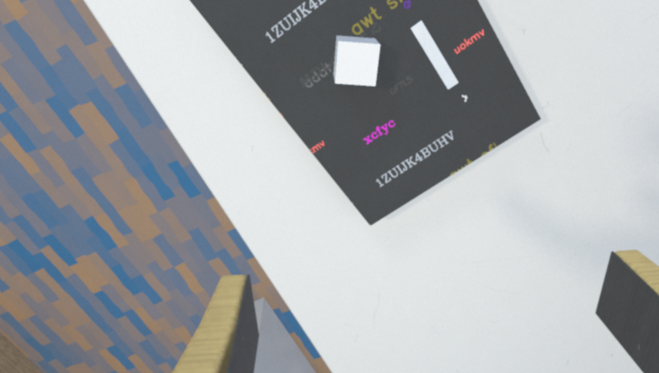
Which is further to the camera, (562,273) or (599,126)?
(562,273)

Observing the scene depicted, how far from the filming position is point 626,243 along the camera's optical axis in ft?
1.50

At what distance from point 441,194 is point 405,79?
0.422 ft

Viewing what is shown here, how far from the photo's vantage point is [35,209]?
4.812ft

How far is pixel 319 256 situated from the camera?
0.45 meters

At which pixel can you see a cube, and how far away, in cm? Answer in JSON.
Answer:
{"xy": [356, 60], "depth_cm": 30.9}

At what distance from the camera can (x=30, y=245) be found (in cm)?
152.3

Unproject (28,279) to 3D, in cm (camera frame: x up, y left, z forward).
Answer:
(-31.7, 102.8, 158.1)

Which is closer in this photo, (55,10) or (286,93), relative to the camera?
(286,93)

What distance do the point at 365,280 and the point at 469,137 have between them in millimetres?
184

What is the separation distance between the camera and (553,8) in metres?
0.36

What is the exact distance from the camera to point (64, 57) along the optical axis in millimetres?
1269

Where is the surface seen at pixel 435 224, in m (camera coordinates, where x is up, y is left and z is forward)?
(-0.037, -0.102, 0.440)

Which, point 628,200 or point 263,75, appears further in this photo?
point 628,200

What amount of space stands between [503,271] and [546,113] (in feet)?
0.54

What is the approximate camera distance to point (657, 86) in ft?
1.27

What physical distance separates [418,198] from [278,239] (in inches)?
5.44

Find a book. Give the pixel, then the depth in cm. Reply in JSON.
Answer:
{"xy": [413, 100], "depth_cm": 35.1}

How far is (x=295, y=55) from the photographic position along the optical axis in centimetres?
33.4
